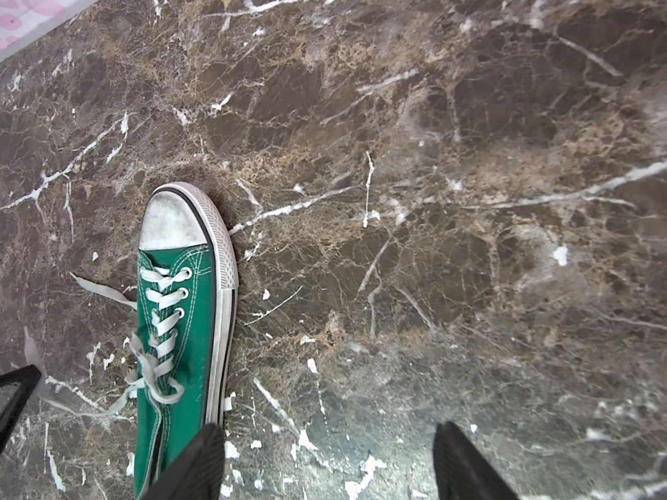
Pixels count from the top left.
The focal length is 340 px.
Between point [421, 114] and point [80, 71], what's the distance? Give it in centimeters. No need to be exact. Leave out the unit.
42
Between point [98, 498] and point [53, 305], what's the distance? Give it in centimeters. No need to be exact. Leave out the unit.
21
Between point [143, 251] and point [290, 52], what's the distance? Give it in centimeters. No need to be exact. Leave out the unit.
21
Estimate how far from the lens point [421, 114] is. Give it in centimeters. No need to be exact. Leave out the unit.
25
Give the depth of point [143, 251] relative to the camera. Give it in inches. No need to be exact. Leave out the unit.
11
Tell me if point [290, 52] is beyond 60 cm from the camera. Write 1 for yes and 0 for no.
0
